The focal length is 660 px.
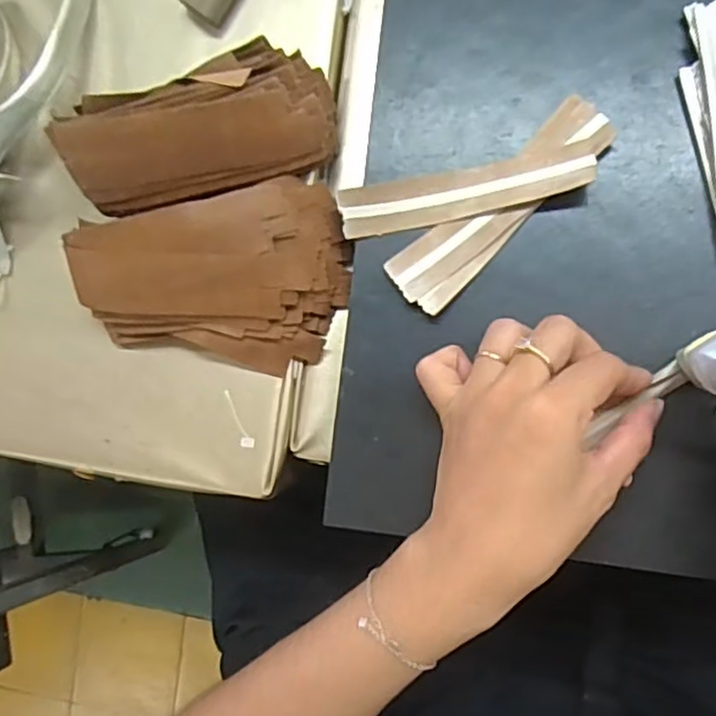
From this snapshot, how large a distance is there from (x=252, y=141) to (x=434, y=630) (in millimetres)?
246

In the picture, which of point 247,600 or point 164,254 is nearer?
point 164,254

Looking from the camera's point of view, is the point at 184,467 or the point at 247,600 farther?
the point at 247,600

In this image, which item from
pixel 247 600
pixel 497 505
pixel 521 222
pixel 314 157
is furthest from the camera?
pixel 247 600

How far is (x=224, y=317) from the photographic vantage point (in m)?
0.35

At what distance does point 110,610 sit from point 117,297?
1.01m

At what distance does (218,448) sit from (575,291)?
206mm

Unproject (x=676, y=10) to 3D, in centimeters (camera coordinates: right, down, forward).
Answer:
(14.9, -16.1, 31.6)

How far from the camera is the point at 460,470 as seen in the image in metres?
0.28

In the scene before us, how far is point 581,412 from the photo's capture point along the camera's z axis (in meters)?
0.26

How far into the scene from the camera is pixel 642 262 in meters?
0.31

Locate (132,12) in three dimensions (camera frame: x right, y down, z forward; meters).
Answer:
(-0.124, -0.190, 0.397)

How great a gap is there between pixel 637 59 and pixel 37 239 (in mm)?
338

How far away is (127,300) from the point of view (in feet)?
1.18

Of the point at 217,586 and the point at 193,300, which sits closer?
the point at 193,300

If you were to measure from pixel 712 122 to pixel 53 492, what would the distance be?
3.715 feet

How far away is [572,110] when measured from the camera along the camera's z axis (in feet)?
1.04

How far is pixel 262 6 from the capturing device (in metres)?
0.38

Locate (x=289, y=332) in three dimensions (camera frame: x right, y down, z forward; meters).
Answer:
(-0.036, -0.012, 0.355)

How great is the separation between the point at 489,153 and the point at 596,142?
0.05 m

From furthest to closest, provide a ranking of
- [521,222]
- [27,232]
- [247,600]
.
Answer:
1. [247,600]
2. [27,232]
3. [521,222]

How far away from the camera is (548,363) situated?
274 mm

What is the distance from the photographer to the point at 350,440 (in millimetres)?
338
